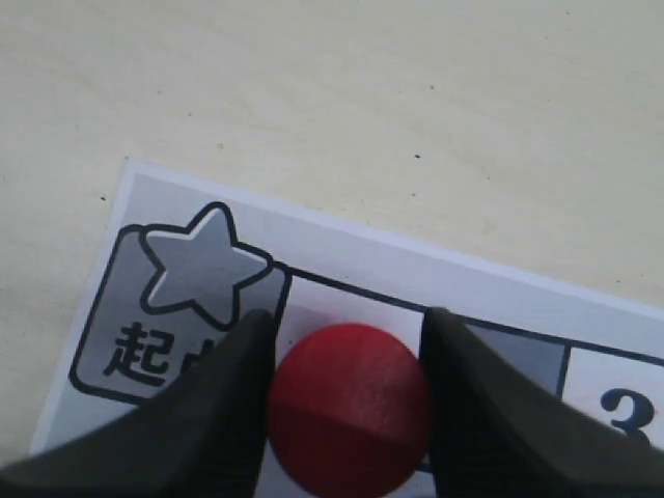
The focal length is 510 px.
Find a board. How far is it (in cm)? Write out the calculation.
Pixel: (192, 244)
Edge pixels: (80, 306), (627, 301)
Size in the image = √((627 − 80)² + (306 − 301)²) = 547 px
Actual size ≈ 17.3 cm
Depth = focal length × actual size ÷ size in the image = 510 × 17.3 ÷ 547 = 16.1 cm
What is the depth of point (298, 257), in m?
0.160
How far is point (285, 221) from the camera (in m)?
0.161
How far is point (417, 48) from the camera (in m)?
0.177
